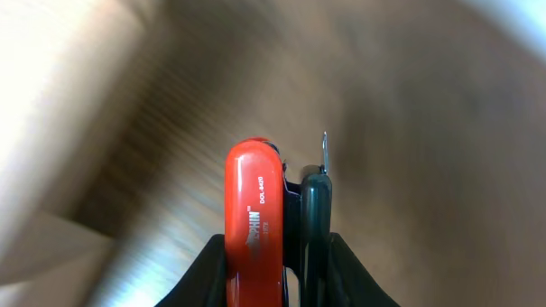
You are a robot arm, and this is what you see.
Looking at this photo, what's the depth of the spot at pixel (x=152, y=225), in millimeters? 223
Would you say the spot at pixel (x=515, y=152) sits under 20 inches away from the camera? Yes.
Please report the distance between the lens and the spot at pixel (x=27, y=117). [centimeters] 22.0
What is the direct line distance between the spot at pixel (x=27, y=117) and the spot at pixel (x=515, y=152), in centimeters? 40.3
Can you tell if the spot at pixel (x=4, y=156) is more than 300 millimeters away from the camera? No.
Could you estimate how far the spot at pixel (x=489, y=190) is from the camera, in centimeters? 25.1
